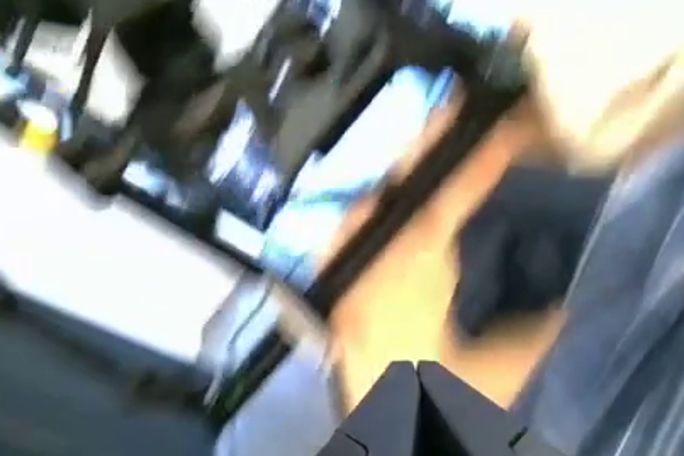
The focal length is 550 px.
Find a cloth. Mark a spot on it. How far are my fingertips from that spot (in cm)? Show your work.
Where the fingertips would meet: pixel (418, 385), depth ≈ 10.9 cm
Cloth: pixel (521, 236), depth ≈ 47.1 cm
Forward = object depth - fingertip depth = 47.1 - 10.9 = 36.2 cm
Right of the fingertips ≈ 12.4 cm
Down from the fingertips ≈ -6.6 cm
Distance = √(forward² + right² + down²) = √(36.2² + 12.4² + (-6.6)²) = 38.8 cm
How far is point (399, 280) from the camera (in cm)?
67.3
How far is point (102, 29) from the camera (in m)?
0.295
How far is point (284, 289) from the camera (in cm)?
73.0
